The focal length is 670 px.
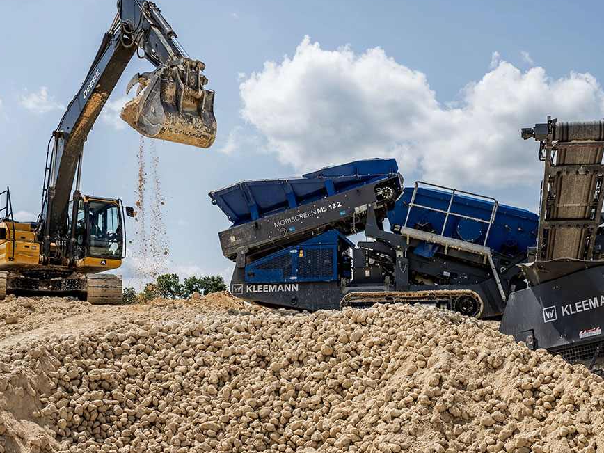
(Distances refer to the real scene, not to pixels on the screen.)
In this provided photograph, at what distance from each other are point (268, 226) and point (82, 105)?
411 cm

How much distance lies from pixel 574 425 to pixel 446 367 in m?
1.19

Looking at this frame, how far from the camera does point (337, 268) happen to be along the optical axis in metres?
11.4

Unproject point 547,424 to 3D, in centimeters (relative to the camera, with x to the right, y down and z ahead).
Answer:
(202, 162, 548)

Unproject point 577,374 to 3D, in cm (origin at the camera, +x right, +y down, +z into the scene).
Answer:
(234, 125, 566)

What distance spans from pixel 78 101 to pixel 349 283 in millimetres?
6068

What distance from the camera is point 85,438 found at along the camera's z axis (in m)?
6.18

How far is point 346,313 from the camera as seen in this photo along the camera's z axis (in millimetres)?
7660

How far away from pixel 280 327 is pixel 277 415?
156 cm

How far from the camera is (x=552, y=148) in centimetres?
652

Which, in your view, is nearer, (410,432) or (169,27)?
(410,432)

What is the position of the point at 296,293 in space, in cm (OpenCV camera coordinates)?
(-10, 116, 1164)

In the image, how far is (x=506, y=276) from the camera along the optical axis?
34.7ft

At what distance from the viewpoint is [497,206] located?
428 inches

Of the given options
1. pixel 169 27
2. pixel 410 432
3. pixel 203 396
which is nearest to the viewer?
pixel 410 432

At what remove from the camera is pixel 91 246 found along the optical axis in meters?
13.2

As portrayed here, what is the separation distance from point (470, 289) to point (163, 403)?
5868 mm

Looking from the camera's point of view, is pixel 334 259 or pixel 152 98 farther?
pixel 334 259

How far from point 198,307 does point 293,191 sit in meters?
2.89

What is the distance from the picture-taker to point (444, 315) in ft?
23.9

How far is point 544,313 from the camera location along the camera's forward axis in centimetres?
661

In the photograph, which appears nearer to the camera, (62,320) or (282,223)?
(62,320)

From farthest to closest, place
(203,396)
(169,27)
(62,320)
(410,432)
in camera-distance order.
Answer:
(169,27) → (62,320) → (203,396) → (410,432)
